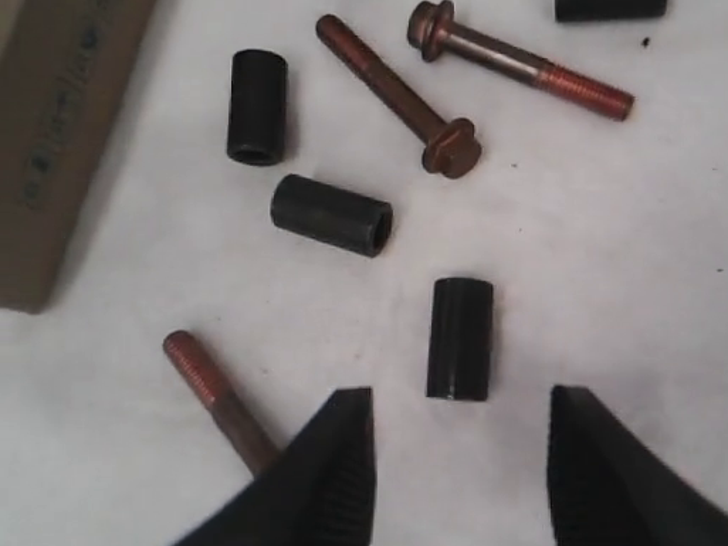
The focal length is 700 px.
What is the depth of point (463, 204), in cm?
22.3
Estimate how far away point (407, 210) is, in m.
0.226
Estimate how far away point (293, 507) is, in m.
0.079
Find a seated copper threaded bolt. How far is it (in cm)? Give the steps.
Pixel: (433, 31)
Edge pixels: (412, 17), (593, 111)
Size in pixels = sqrt((593 - 412)^2 + (111 - 17)^2) = 204 px
True size ≈ 6.6 cm
Depth = focal length * true size / size in pixels = 700 * 6.6 / 204 = 22.6 cm
